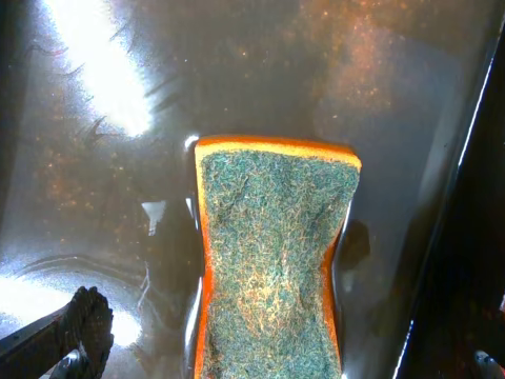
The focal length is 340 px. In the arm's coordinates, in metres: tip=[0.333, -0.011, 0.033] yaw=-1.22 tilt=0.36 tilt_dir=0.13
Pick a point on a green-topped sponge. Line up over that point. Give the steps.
Green-topped sponge: pixel (270, 262)
Where the gripper would land: (274, 283)
Offset right in the image ≈ -0.001 m
Offset up in the image ≈ 0.007 m
Image right, in the arm's axes = (cos(yaw), sin(yaw)) = (cos(-1.22), sin(-1.22)) = (0.344, -0.939)
Image up, in the arm's axes = (-sin(yaw), cos(yaw)) = (0.939, 0.344)
Move = offset right · image right + offset up · image up = -0.001 · (0.344, -0.939) + 0.007 · (0.939, 0.344) = (0.006, 0.003) m
Target = tip + move = (0.333, -0.011) + (0.006, 0.003) = (0.339, -0.008) m
Distance to move = √(0.006² + 0.003²) = 0.007 m
Lined up already (within 0.02 m)? 0.007 < 0.02, so yes
